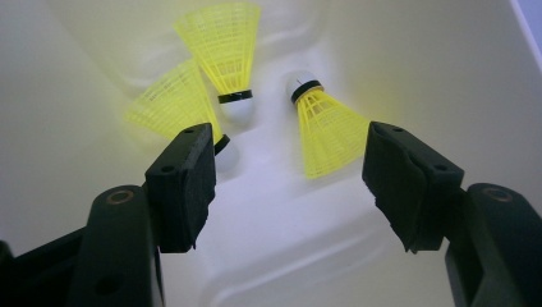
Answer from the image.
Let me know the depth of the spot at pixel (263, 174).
0.228 m
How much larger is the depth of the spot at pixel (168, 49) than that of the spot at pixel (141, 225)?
0.168 m
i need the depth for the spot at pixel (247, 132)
0.231 m
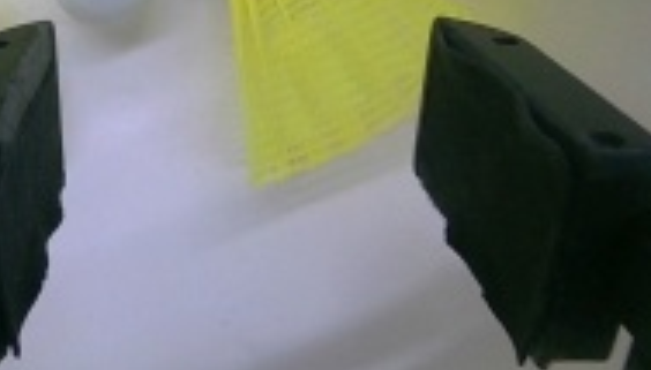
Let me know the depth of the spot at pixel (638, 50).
0.235 m
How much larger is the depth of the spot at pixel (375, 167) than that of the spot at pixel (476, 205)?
0.111 m
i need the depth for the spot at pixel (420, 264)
0.217 m
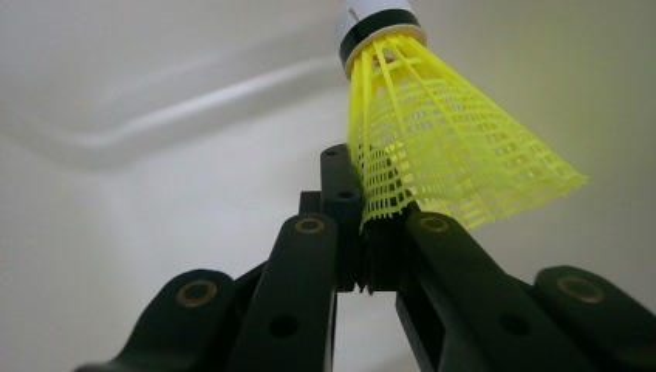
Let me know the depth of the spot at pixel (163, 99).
0.179 m
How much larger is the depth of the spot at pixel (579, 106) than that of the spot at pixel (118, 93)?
0.036 m
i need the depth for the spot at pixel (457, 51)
0.205 m
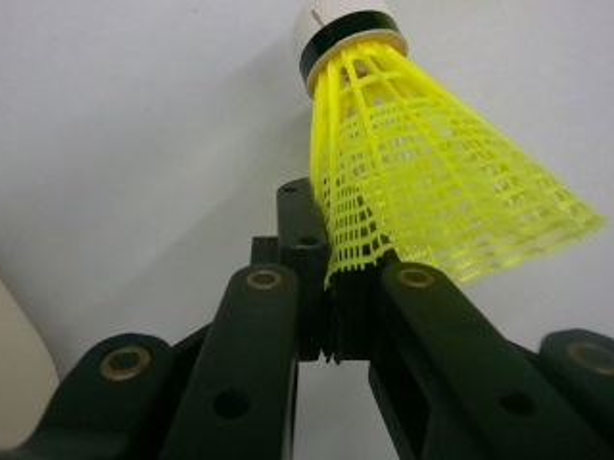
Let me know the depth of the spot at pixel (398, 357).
0.079 m
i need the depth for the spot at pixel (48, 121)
0.132 m
